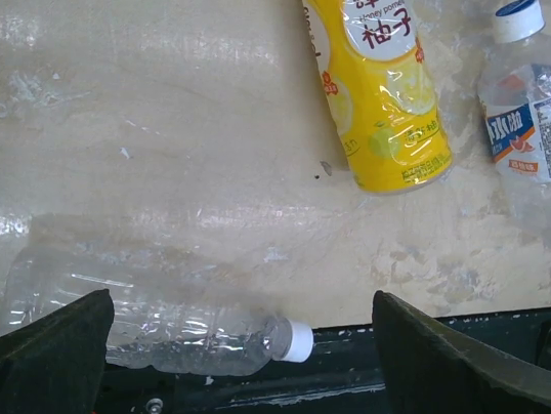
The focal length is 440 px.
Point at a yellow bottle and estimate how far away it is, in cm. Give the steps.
Pixel: (359, 16)
Opposite edges: (323, 90), (423, 63)
Apparent size = √((423 - 323)² + (90 - 63)²) = 104 px
Real size ≈ 6.1 cm
Depth = focal length · real size / apparent size = 440 · 6.1 / 104 = 25.8 cm
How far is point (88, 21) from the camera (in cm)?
25.3
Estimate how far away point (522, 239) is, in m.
0.44
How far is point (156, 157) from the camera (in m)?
0.29
